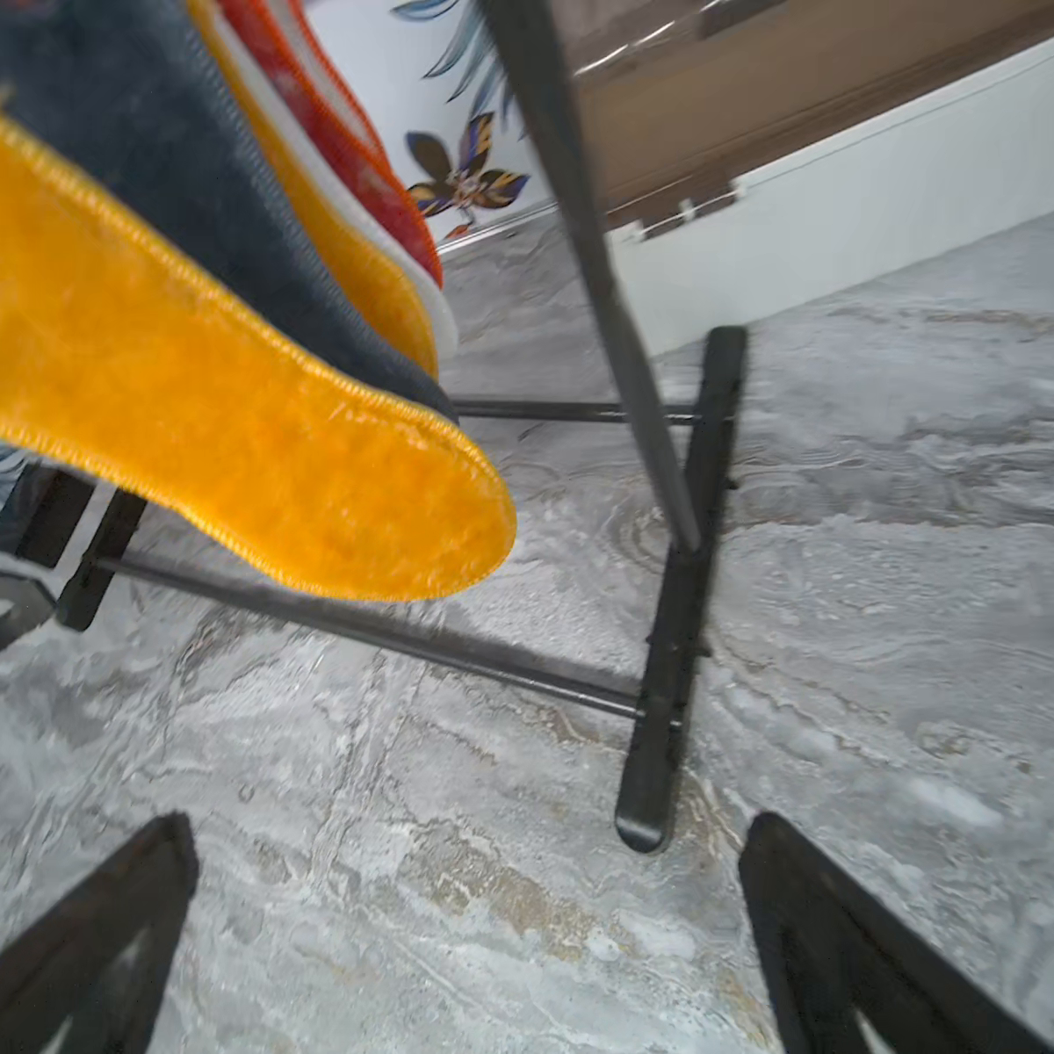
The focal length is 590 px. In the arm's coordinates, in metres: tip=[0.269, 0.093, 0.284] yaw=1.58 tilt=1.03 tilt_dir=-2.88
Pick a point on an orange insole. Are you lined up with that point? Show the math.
Orange insole: pixel (109, 348)
Where the gripper would land if it went straight down: (673, 871)
Gap right in the image ≈ -0.068 m
Gap up in the image ≈ 0.089 m
Image right, in the arm's axes = (cos(yaw), sin(yaw)) = (cos(1.58), sin(1.58)) = (-0.009, 1.000)
Image up, in the arm's axes = (-sin(yaw), cos(yaw)) = (-1.000, -0.009)
Move = gap right · image right + gap up · image up = -0.068 · (-0.009, 1.000) + 0.089 · (-1.000, -0.009) = (-0.088, -0.069) m
Target = tip + move = (0.269, 0.093) + (-0.088, -0.069) = (0.181, 0.024) m
Distance to move = √((-0.088)² + (-0.069)²) = 0.112 m
Lined up (within 0.02 m)? 0.112 ≥ 0.02, so no
